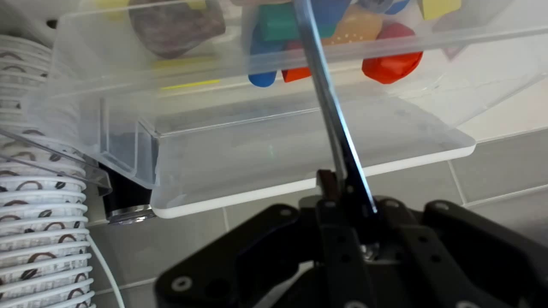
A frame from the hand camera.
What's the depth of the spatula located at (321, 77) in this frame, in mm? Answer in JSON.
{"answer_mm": 142}
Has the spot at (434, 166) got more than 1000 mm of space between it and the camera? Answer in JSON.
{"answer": false}
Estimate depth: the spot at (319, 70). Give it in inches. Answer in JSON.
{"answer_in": 5.5}
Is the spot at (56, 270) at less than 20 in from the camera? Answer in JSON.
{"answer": true}
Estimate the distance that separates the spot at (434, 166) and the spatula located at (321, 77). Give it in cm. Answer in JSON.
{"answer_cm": 48.4}
